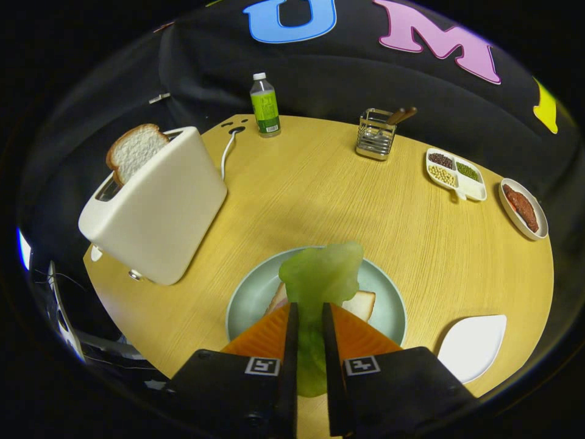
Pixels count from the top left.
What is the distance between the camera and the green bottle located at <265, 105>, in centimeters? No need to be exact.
42

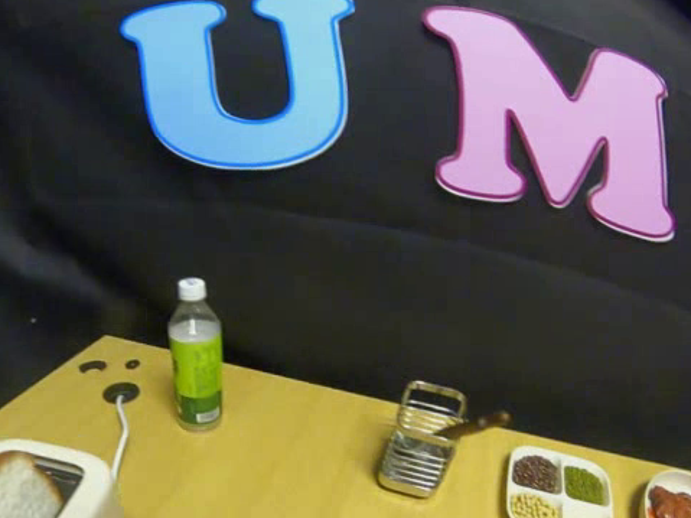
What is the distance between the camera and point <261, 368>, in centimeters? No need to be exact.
75

